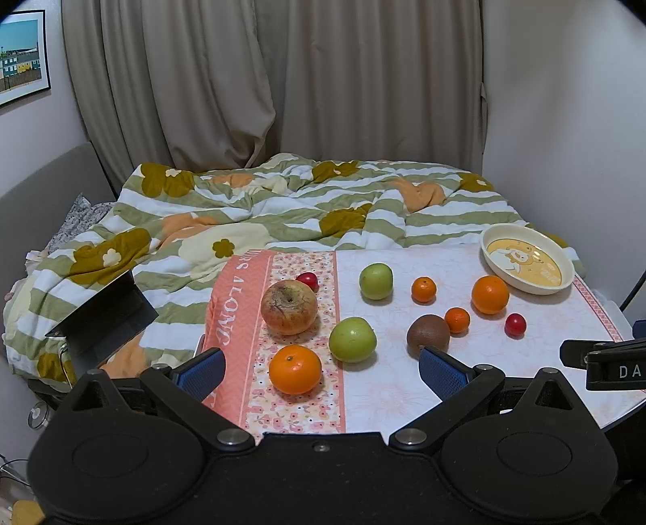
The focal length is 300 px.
- the point at (234, 471) depth value: 5.0 centimeters
- the point at (147, 64) distance from the point at (143, 485): 167.0 centimeters
- the point at (168, 338) vs the point at (143, 485) farther: the point at (168, 338)
- d_depth(the point at (147, 64), the point at (462, 249)): 47.2 centimeters
- distance the point at (462, 249) to the point at (234, 471): 55.8 centimeters
- measured depth of the point at (181, 213): 100.2 centimeters
- the point at (472, 204) to the point at (181, 213) dist: 108.6 centimeters
